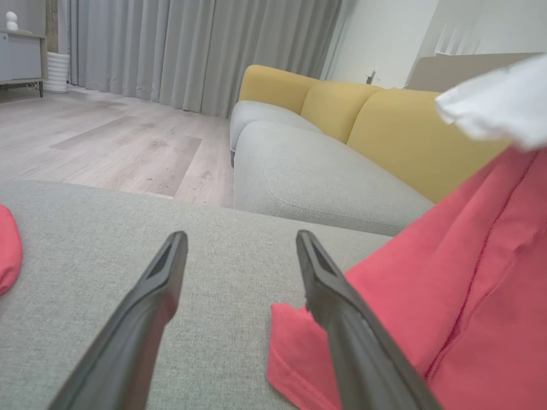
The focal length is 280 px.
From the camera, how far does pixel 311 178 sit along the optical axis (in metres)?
0.728

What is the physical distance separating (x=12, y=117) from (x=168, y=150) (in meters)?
1.029

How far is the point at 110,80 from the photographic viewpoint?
3.224m

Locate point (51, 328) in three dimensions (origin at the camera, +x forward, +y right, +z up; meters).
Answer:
(0.165, -0.149, -0.083)

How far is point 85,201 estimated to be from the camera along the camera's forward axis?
1.077 feet

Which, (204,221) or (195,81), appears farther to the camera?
(195,81)

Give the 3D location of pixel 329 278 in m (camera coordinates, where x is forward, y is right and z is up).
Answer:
(0.084, 0.016, -0.022)

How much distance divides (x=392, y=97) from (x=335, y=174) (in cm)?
83.3

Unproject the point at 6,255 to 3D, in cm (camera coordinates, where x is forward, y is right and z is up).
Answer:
(19.7, -21.8, -4.1)

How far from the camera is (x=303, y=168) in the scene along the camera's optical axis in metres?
0.784

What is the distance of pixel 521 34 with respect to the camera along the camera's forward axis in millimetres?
1446

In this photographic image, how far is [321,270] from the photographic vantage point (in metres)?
0.087

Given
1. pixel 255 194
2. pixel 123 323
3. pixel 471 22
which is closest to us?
pixel 123 323

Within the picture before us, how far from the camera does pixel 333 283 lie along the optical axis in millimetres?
82

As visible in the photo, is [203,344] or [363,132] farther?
[363,132]

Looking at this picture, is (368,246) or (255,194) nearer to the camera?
(368,246)

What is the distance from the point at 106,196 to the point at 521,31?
197.2 cm

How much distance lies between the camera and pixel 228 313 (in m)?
0.221

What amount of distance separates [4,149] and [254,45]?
289.1 cm

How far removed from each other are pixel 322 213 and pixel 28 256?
51.8 centimetres

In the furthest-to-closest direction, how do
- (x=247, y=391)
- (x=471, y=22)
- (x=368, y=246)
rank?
(x=471, y=22) → (x=368, y=246) → (x=247, y=391)

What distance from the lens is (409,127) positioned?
1.178m

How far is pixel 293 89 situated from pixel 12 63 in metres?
2.266
